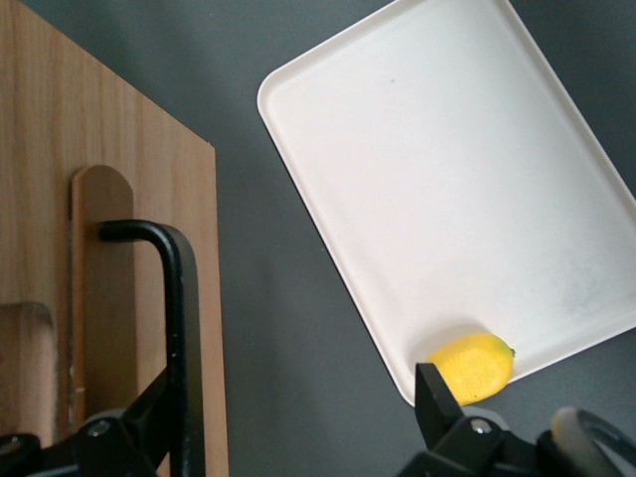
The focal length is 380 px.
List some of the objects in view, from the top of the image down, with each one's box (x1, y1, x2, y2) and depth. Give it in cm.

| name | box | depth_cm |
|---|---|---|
| white tray | [258, 0, 636, 404] | 37.8 |
| yellow lemon | [426, 333, 515, 405] | 32.3 |

